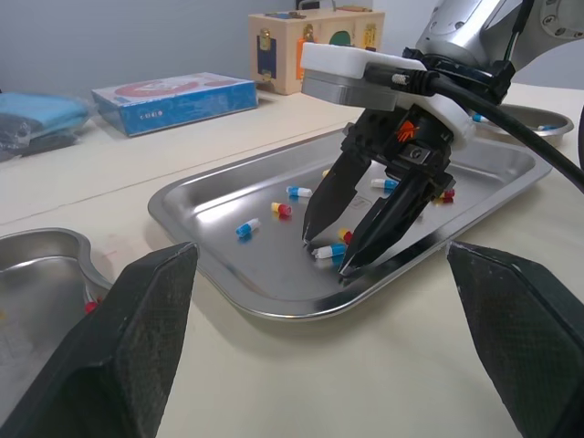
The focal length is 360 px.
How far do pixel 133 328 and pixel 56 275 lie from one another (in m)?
0.222

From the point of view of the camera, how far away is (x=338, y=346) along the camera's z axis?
176mm

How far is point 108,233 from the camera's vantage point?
291mm

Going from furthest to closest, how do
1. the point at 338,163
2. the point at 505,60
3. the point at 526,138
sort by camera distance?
the point at 338,163
the point at 505,60
the point at 526,138

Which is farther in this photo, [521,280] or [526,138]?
[526,138]

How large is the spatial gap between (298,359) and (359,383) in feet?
0.099

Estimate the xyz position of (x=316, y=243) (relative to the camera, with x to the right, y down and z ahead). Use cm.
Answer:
(1.6, 1.6, 25.5)

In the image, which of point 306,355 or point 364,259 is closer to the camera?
point 306,355

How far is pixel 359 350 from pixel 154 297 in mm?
128

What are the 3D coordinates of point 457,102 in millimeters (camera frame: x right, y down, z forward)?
(77, -56, 168)

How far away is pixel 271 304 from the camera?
17.6 centimetres

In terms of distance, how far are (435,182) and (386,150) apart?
0.034 metres

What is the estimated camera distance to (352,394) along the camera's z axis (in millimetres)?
154

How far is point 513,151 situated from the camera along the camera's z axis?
1.045 ft

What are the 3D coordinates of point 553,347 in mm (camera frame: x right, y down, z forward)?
(45, 22, 62)

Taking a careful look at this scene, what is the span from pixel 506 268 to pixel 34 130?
1.878 ft

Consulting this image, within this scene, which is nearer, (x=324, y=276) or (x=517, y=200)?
(x=324, y=276)

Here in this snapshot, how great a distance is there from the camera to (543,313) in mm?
65

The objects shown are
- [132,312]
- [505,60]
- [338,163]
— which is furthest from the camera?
[338,163]

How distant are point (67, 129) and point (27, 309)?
38.9 cm

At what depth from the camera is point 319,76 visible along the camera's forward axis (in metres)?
0.171

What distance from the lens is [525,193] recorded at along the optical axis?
0.296m

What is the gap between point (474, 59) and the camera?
0.205 meters
